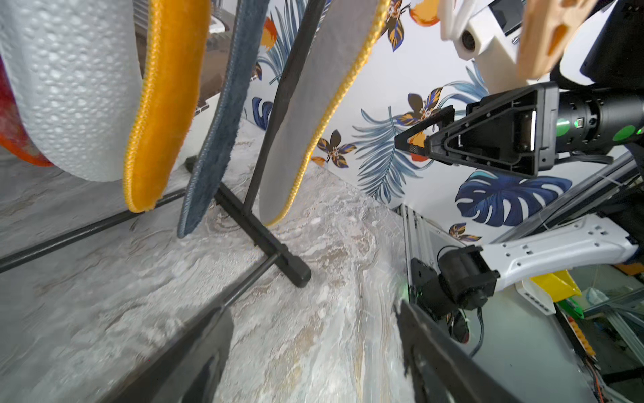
camera range to the spot at pixel (521, 245)	0.387 meters
measured depth of the spot at pixel (362, 325)	0.389 meters
nearer to lens (the spot at pixel (499, 206) / the spot at pixel (108, 237))	the spot at pixel (108, 237)
the spot at pixel (574, 207) depth estimate	0.566 meters
